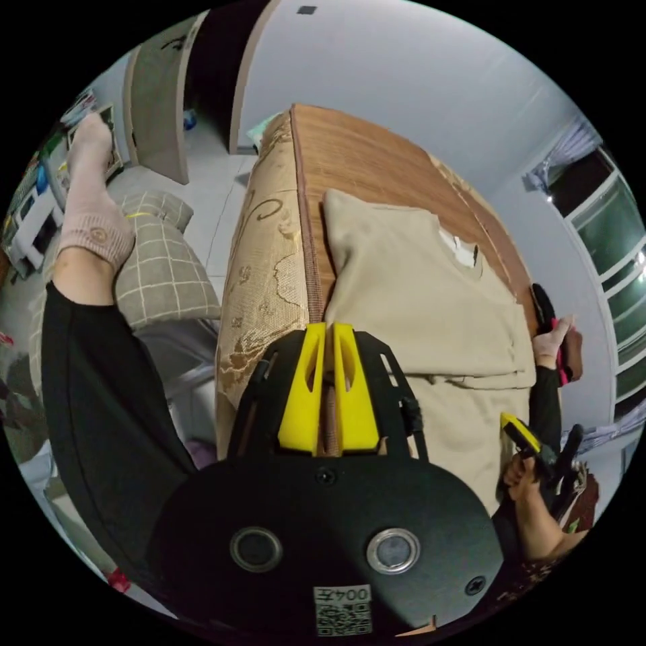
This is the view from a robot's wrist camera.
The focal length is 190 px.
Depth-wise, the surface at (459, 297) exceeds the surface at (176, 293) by 9 centimeters.
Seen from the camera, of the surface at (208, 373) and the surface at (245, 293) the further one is the surface at (208, 373).
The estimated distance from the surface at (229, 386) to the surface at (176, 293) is 14 centimeters.
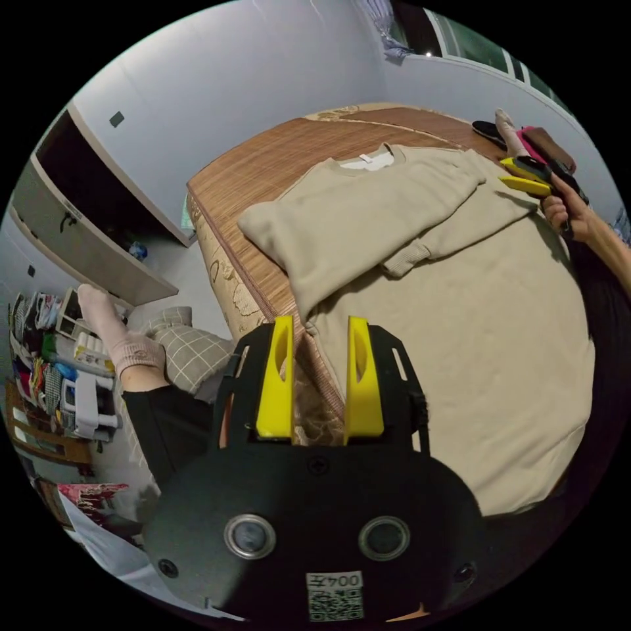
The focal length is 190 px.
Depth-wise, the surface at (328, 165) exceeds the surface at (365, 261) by 14 centimeters.
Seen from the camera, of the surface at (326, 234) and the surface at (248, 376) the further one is the surface at (326, 234).
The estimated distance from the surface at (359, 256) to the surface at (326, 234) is 8 centimeters.
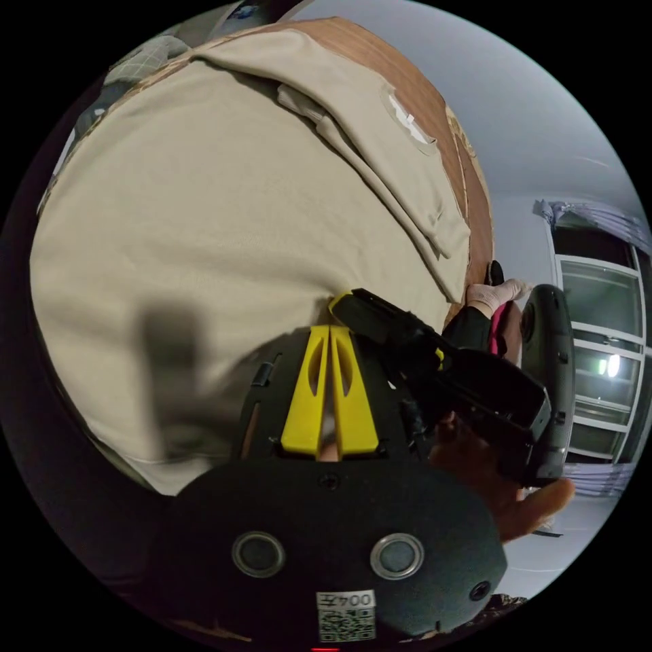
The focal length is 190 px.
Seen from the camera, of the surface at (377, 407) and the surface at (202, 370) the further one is the surface at (202, 370).
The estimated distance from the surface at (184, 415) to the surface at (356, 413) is 14 centimeters.
